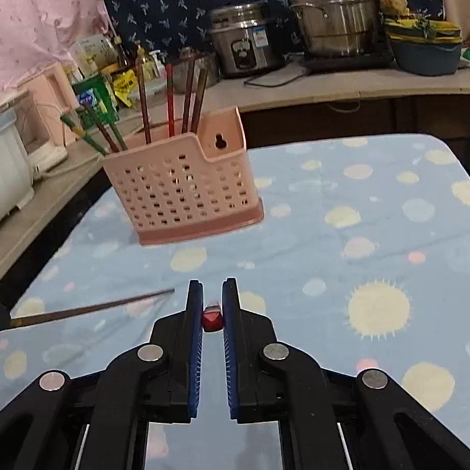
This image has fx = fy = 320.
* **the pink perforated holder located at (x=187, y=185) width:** 18.1 centimetres
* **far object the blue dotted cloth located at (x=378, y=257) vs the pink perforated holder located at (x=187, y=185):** the pink perforated holder
